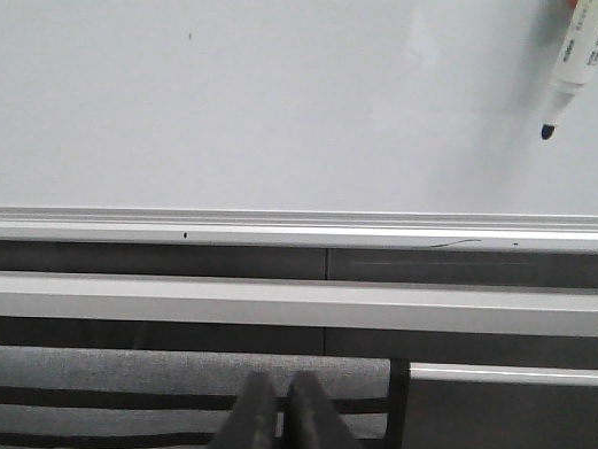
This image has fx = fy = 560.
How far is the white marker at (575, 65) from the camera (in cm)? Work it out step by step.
True size ≈ 1.4 cm
Edges: (558, 57), (592, 73)
Apparent size = √((592 - 558)² + (73 - 57)²) = 38 px
Distance from the camera = focal length · true size / apparent size = 560 · 1.4 / 38 = 20.6 cm
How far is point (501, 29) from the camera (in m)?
0.230
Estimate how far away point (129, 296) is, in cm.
32.3
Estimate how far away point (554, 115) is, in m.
0.230
